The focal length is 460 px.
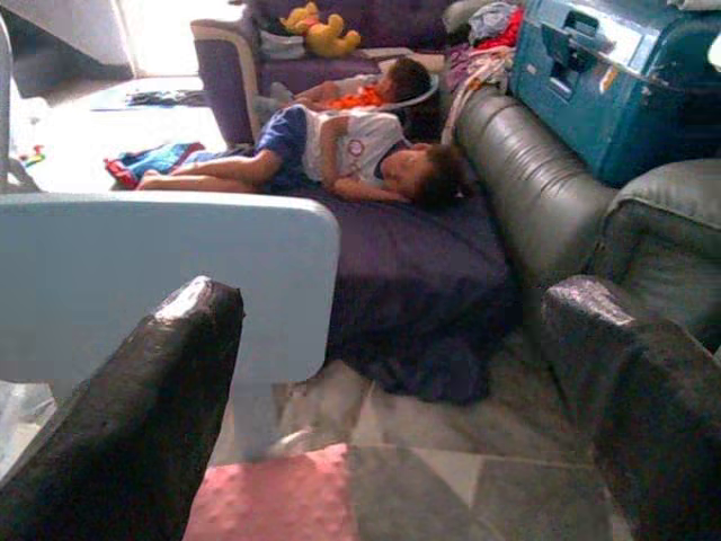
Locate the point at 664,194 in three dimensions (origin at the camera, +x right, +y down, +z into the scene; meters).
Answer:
(0.405, -0.096, 0.607)

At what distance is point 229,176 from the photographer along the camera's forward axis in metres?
1.155

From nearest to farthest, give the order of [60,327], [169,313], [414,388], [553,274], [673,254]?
1. [169,313]
2. [60,327]
3. [673,254]
4. [553,274]
5. [414,388]

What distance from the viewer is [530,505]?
2.717 feet

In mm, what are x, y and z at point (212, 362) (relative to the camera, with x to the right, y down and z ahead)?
(-27, 17, 83)

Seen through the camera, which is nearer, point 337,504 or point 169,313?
point 169,313

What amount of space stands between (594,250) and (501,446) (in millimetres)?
423

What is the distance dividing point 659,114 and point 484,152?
1.610 ft

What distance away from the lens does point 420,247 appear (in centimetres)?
100.0

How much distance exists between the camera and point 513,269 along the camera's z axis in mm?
983

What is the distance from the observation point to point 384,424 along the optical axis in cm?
92.7

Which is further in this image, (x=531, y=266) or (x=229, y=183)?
(x=229, y=183)

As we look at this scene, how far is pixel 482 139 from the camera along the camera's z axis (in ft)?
3.864

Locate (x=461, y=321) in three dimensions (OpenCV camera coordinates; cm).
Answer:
(21.8, 11.8, 98.5)

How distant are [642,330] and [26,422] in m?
1.149

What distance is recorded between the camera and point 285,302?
41.0cm

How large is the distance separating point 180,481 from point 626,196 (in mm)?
731

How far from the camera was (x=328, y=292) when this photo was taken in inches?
15.96

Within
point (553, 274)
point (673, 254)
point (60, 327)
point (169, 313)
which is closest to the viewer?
point (169, 313)

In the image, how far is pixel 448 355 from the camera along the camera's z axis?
0.987m

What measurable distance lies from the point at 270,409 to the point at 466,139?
102.7cm

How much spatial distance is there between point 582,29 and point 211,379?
1007mm

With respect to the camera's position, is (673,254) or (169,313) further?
(673,254)
